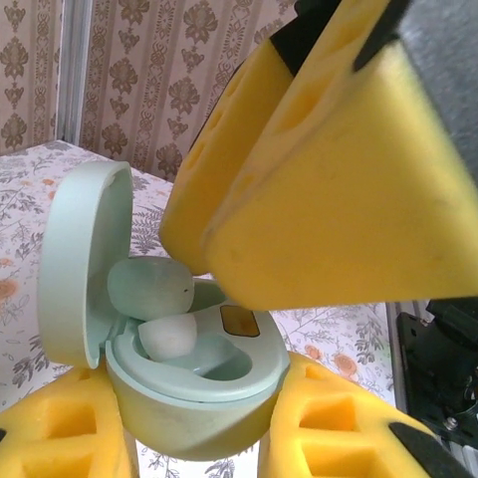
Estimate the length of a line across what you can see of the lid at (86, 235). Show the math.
Real size ≈ 4.0 cm
Endpoints: (69, 364), (97, 161)
Size in pixels = √((97 − 69)² + (364 − 161)²) = 205 px
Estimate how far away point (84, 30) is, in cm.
79.0
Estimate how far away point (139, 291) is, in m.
0.08
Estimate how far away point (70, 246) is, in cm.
6.1
